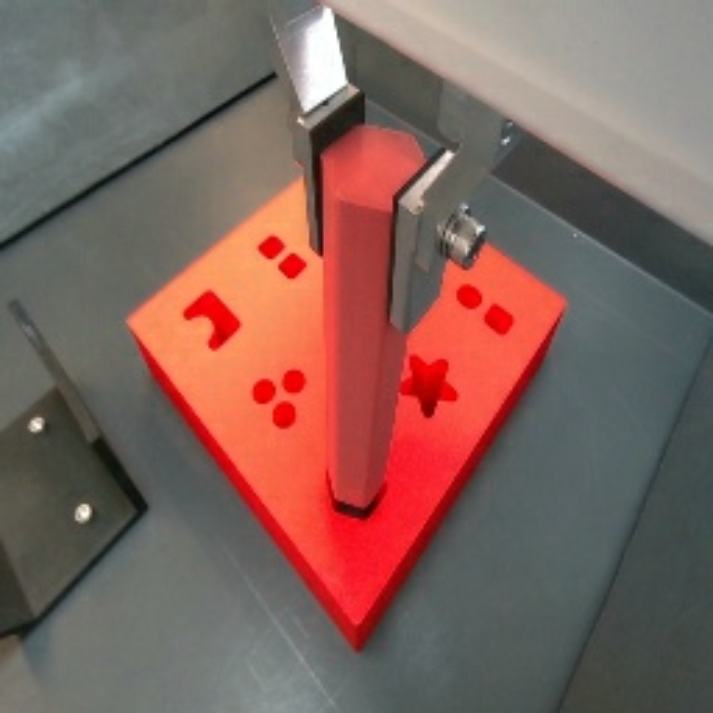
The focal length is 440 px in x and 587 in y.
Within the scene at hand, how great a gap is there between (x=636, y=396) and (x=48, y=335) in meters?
0.484

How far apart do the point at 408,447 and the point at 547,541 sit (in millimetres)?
109

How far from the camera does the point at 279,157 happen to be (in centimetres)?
48.8

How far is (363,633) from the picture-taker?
0.777 ft

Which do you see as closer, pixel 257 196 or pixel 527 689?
pixel 527 689

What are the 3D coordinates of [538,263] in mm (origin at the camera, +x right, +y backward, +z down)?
(178, -405, -65)

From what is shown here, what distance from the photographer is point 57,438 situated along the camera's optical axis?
0.316 meters

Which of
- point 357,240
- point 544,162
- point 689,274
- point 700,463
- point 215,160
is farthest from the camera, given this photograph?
point 215,160

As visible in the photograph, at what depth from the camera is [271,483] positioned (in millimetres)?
251

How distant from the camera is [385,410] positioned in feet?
0.581

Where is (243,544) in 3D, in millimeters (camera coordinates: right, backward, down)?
(-69, -284, 93)

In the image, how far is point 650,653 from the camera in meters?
0.223

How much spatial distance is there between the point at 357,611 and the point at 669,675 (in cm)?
15.4

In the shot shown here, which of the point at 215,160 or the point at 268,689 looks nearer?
the point at 268,689

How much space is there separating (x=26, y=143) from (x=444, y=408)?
0.456 metres

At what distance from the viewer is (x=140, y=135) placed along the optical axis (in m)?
0.485

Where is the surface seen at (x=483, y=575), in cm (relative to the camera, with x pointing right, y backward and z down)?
(8.5, -27.3, 10.4)

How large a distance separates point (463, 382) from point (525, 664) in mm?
128

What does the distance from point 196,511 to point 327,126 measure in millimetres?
234

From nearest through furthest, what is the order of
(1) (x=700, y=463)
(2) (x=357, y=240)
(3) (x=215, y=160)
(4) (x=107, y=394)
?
(2) (x=357, y=240) → (1) (x=700, y=463) → (4) (x=107, y=394) → (3) (x=215, y=160)

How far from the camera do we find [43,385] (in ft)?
1.131

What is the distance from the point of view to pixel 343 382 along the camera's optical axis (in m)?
0.163

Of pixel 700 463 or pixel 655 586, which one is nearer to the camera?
pixel 655 586
